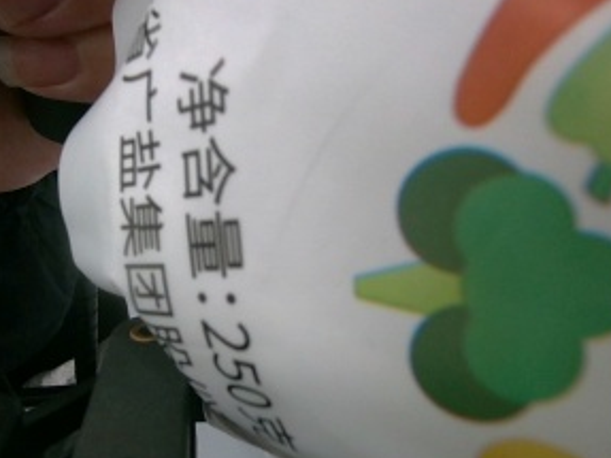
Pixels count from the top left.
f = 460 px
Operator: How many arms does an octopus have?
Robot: Eight arms
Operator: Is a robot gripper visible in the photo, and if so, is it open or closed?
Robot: No robot gripper can be clearly seen, so its state can't be told.
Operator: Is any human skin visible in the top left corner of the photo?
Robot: Yes, there is.
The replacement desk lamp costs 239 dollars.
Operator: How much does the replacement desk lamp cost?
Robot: The replacement desk lamp costs 239 dollars.
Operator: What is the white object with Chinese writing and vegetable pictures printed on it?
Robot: It is a bag of packaged salt.
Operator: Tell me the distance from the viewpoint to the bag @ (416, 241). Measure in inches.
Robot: 2.2 inches
